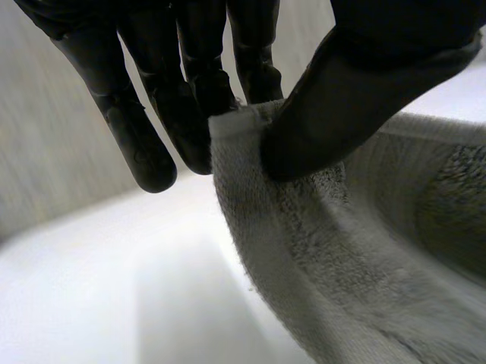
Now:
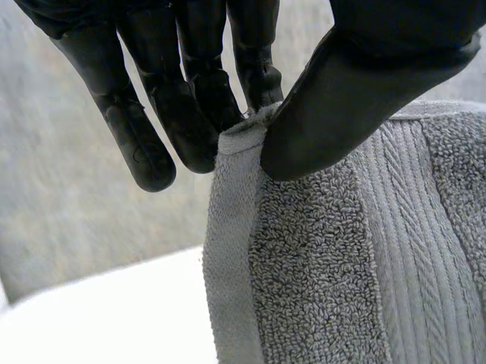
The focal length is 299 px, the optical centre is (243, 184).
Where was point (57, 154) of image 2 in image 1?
[1, 88]
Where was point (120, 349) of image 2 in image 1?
[96, 285]
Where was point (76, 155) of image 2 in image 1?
[24, 88]
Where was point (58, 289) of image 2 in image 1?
[43, 230]
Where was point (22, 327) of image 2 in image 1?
[8, 270]
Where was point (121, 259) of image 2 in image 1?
[101, 196]
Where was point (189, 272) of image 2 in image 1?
[169, 203]
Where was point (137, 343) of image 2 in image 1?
[113, 278]
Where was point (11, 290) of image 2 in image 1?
out of view
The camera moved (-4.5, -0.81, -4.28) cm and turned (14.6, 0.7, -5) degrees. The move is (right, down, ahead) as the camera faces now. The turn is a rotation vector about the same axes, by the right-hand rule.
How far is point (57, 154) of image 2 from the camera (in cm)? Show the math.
Match in image 1: (1, 88)
Lens distortion: small
Corrected for the turn = (1, 88) rotated by (-14.6, -0.7, 5) degrees = (14, 147)
Shift in x = 14 - 57 = -43 px
Pixels from centre = 14 - 243 = -229 px
Depth = (focal length · move right - pixels from centre · move ahead) / shift = (299 · (-4.5) - (-229) · (-4.28)) / (-43) = (-1345.5 - 980.12) / (-43) = -2325.62 / (-43) = 54.1 cm
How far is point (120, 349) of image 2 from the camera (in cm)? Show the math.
Match in image 1: (96, 285)
Lens distortion: small
Corrected for the turn = (96, 285) rotated by (-14.6, -0.7, 5) degrees = (59, 365)
Shift in x = 59 - 120 = -61 px
Pixels from centre = 59 - 243 = -184 px
Depth = (focal length · move right - pixels from centre · move ahead) / shift = (299 · (-4.5) - (-184) · (-4.28)) / (-61) = (-1345.5 - 787.52) / (-61) = -2133.02 / (-61) = 35.0 cm
